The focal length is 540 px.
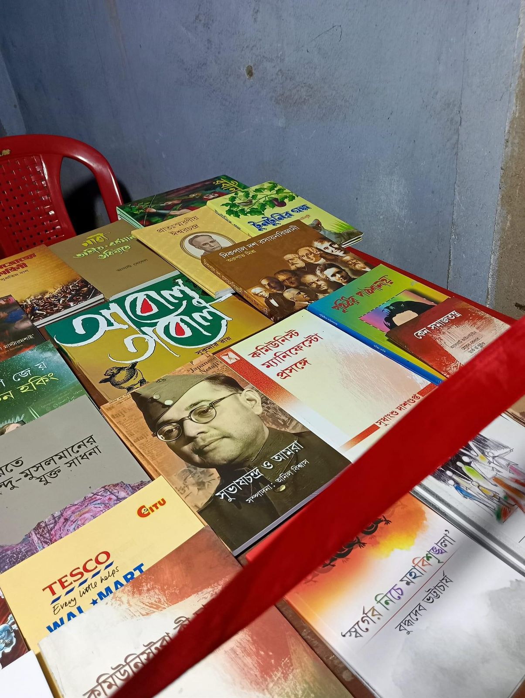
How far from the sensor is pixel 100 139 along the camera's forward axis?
7.97ft

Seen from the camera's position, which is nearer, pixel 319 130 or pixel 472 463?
pixel 472 463

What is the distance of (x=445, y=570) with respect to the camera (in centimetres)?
60

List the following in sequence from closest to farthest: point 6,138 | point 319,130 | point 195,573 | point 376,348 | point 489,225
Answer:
point 195,573 → point 376,348 → point 489,225 → point 319,130 → point 6,138

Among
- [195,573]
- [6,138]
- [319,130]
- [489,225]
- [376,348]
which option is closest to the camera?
[195,573]

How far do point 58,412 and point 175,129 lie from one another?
1374mm

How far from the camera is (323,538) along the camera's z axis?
0.94ft

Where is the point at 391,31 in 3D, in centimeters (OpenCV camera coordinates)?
(26, -63, 106)

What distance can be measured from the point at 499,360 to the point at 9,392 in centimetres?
80

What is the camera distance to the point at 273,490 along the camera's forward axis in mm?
684

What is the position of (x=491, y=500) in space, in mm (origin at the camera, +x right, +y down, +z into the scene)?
(281, 185, 659)

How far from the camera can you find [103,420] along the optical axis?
82 cm

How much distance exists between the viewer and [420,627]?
0.55 m

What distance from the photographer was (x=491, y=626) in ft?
1.80

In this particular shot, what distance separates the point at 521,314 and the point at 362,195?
1.52 feet

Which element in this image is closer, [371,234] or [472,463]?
[472,463]

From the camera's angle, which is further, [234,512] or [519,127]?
[519,127]

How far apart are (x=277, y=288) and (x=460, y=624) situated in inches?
25.5

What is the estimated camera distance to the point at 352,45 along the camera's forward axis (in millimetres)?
1149

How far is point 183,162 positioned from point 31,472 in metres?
1.47

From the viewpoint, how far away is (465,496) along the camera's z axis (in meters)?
0.67

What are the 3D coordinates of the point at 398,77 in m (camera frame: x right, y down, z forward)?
(0.28, -0.55, 1.09)

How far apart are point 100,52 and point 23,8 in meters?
0.69
